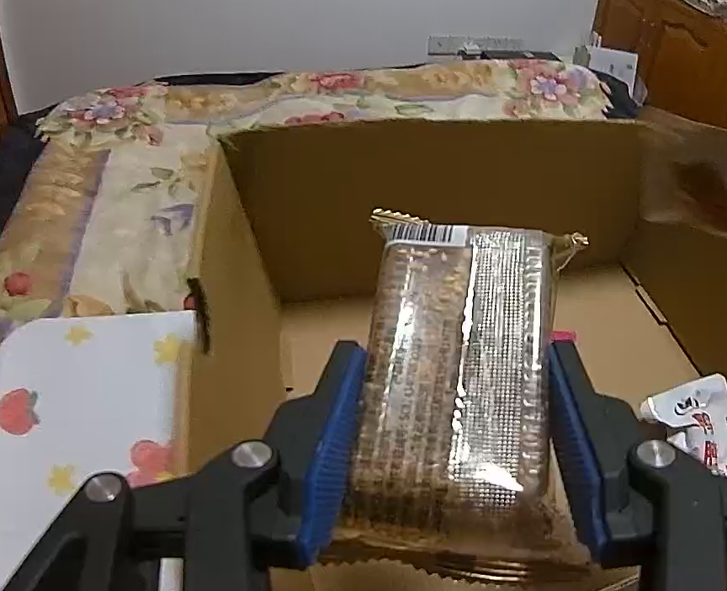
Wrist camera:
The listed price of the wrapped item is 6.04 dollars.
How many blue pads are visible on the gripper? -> Two blue pads
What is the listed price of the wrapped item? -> The listed price of the wrapped item is 6.04 dollars.
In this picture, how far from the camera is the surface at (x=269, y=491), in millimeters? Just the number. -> 80
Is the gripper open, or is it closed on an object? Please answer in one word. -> Closed
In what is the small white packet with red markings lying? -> The small white packet is lying in the cardboard box.
